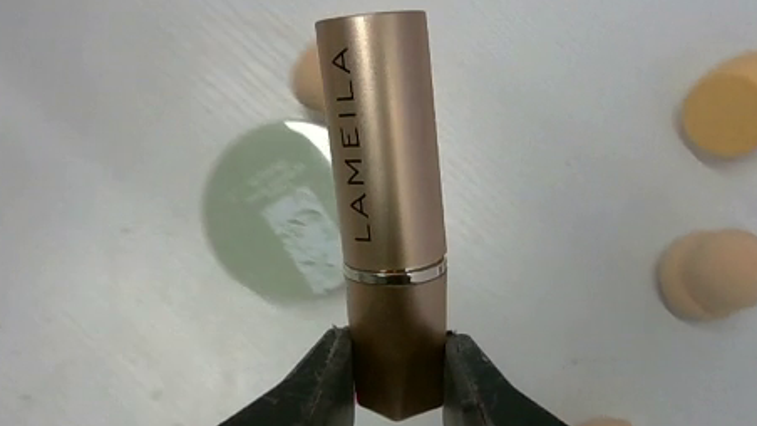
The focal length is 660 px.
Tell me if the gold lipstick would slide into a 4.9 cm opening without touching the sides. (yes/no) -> yes
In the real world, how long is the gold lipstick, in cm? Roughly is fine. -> around 8 cm
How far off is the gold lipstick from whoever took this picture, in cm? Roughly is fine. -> around 12 cm
